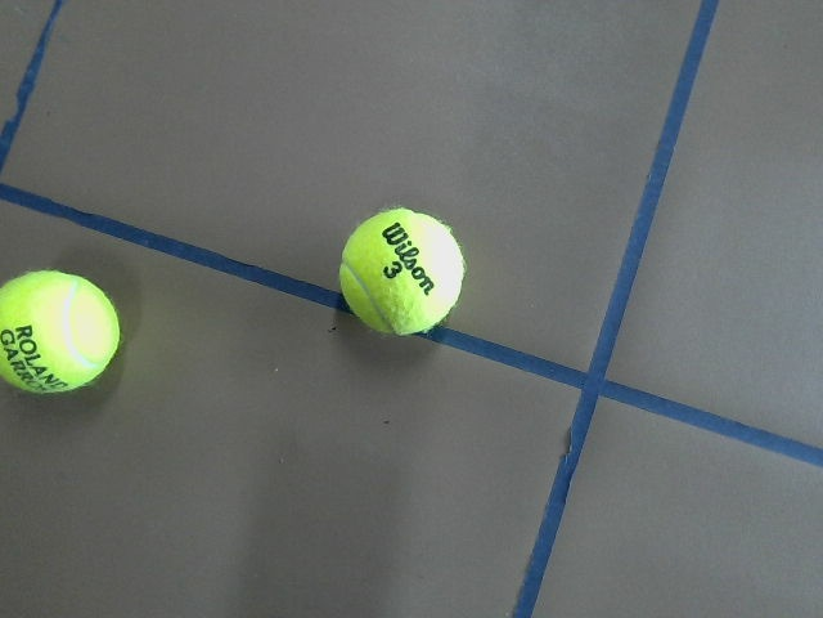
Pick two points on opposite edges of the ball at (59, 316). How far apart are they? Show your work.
Actual size ~ 6.5 cm
Edge pixels: (59, 272), (59, 390)
Size in the image = 390 - 272 = 118 px
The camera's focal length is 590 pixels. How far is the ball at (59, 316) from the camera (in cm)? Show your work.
Depth = focal length * actual size / size in the image = 590 * 6.5 / 118 = 32.5 cm
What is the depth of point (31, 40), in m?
0.39
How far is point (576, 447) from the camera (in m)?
0.35
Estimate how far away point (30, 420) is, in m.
0.37
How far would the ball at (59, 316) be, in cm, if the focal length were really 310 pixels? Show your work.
Depth = focal length * actual size / size in the image = 310 * 6.5 / 118 = 17.1 cm
